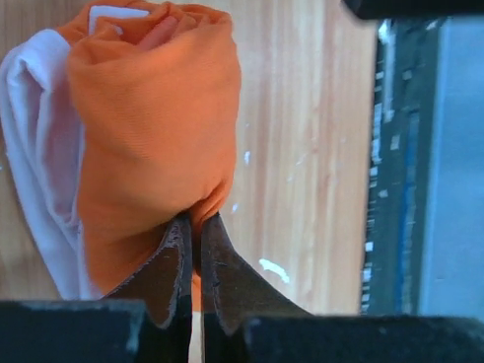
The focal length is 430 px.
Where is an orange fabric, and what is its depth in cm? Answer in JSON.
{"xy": [154, 74], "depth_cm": 10.7}
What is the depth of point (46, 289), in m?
0.148
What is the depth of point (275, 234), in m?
0.240
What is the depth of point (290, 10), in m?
0.228
